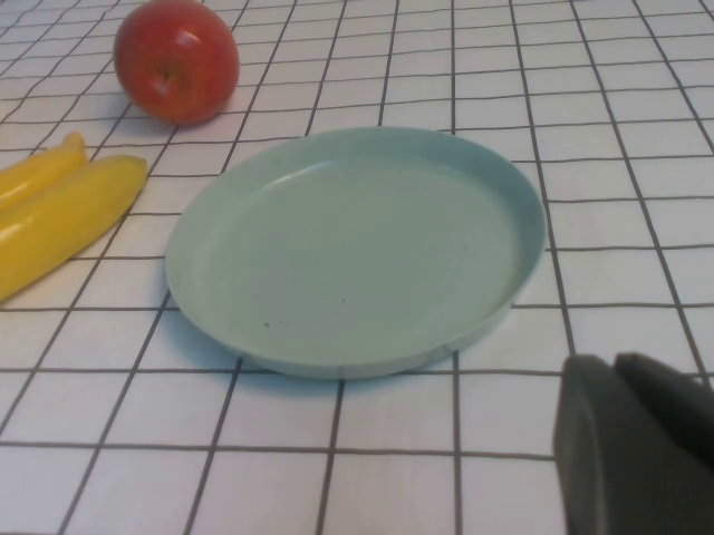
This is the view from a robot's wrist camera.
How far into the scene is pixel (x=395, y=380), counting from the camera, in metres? 0.291
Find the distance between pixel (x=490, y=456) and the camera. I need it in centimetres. 25.8
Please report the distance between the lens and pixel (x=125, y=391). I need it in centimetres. 30.4
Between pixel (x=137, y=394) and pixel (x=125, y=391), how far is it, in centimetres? 0.6
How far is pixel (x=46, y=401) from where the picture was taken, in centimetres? 30.5
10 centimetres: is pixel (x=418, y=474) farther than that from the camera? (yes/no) Yes
